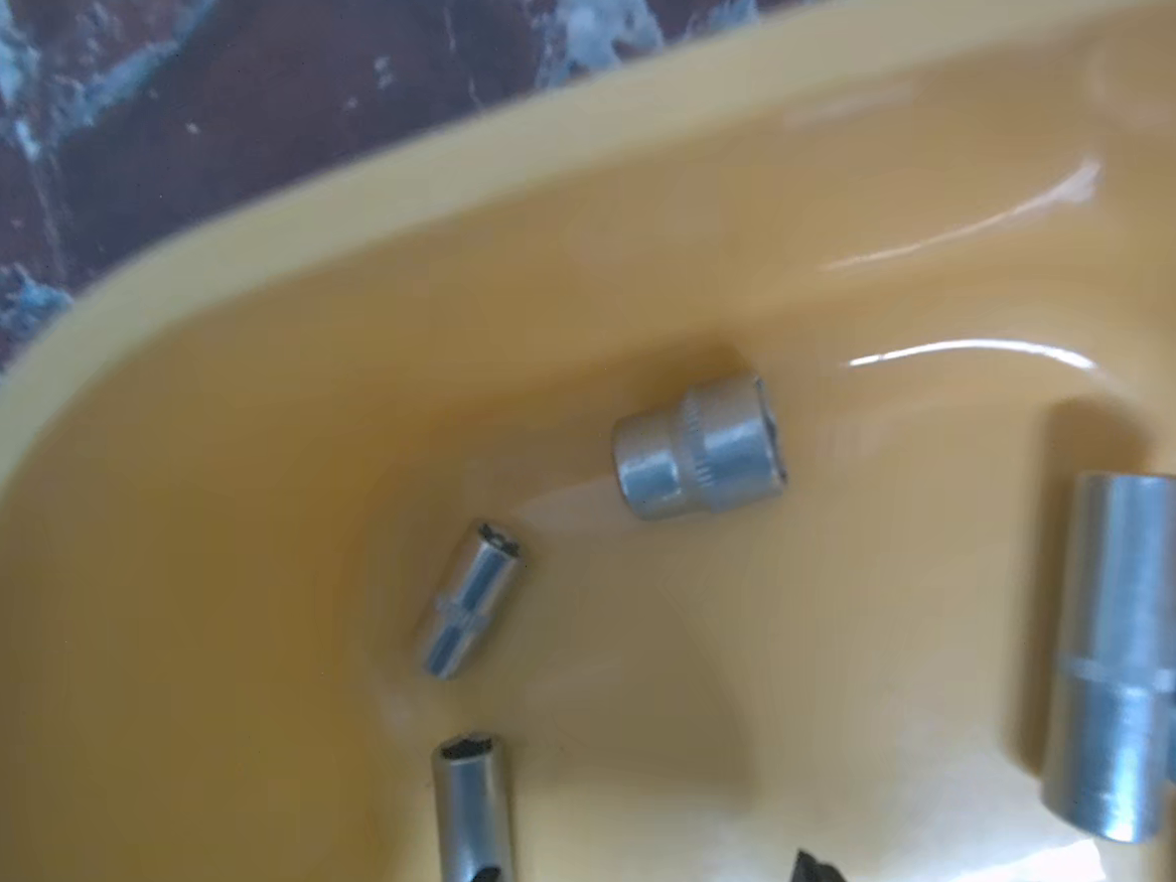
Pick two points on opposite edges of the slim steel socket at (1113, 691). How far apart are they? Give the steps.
True size: about 4.8 cm
Opposite edges: (1098, 836), (1136, 474)
Size in pixels = sqrt((1136 - 1098)^2 + (836 - 474)^2) = 364 px
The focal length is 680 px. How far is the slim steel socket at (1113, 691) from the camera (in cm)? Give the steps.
Distance = focal length * true size / size in pixels = 680 * 4.8 / 364 = 9.0 cm
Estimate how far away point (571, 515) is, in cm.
11.4
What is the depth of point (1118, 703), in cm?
9.3
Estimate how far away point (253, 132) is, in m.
0.121
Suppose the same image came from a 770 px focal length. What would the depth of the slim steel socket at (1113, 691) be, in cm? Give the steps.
Distance = focal length * true size / size in pixels = 770 * 4.8 / 364 = 10.2 cm
